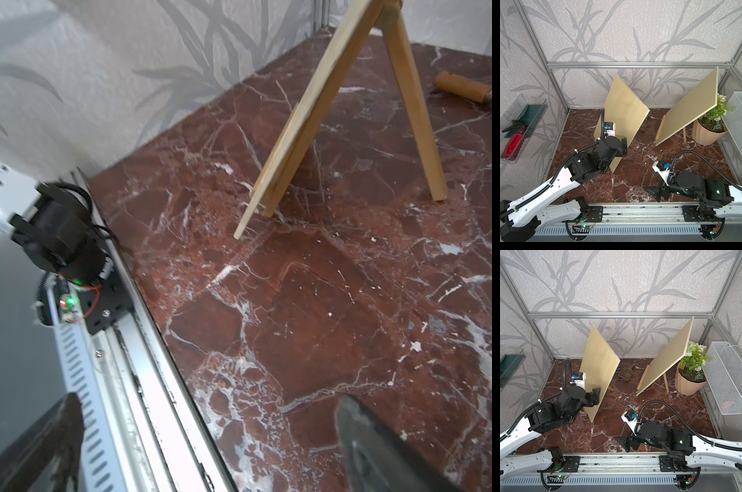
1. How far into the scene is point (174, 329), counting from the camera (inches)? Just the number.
13.8
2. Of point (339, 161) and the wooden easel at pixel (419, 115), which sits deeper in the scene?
point (339, 161)
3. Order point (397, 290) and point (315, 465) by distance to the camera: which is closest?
point (315, 465)
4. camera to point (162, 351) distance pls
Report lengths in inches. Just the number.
13.2
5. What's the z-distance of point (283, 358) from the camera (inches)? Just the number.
12.4
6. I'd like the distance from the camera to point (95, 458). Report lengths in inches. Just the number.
11.0
